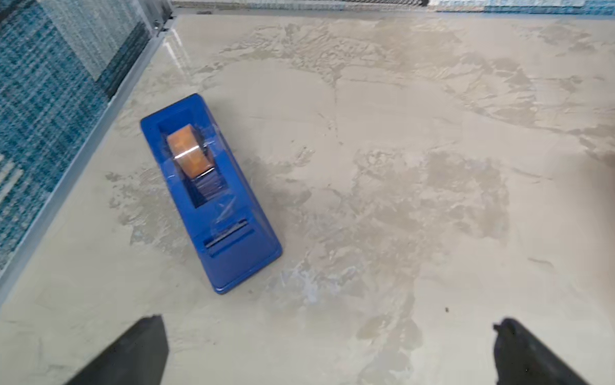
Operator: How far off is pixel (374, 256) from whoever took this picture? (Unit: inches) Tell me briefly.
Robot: Pixel (374, 256) has a depth from the camera of 11.7 in.
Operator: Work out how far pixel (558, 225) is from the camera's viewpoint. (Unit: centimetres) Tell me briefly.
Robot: Pixel (558, 225) lies at roughly 28.7 cm from the camera.
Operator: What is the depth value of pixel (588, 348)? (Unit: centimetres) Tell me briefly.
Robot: The distance from the camera to pixel (588, 348) is 24.4 cm.
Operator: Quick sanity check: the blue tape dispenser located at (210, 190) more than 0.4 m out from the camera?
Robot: nope
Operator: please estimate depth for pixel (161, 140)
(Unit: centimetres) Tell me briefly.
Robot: Seen from the camera, pixel (161, 140) lies at a depth of 30.3 cm.
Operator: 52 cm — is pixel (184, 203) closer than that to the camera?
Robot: yep
